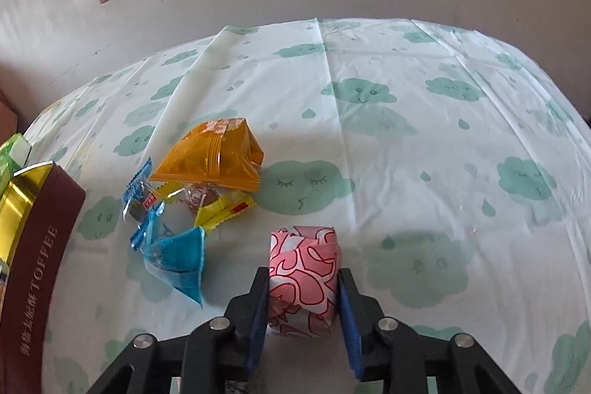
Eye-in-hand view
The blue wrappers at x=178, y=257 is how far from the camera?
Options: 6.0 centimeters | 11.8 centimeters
11.8 centimeters

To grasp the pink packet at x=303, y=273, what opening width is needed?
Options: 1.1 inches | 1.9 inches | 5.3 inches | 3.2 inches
1.1 inches

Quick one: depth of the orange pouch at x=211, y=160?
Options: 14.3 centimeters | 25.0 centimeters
14.3 centimeters

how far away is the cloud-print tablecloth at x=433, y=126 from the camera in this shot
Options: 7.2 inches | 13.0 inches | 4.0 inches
7.2 inches

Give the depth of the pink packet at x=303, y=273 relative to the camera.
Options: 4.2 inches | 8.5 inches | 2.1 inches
4.2 inches

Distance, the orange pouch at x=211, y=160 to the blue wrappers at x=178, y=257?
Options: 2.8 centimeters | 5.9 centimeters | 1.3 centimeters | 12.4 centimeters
5.9 centimeters

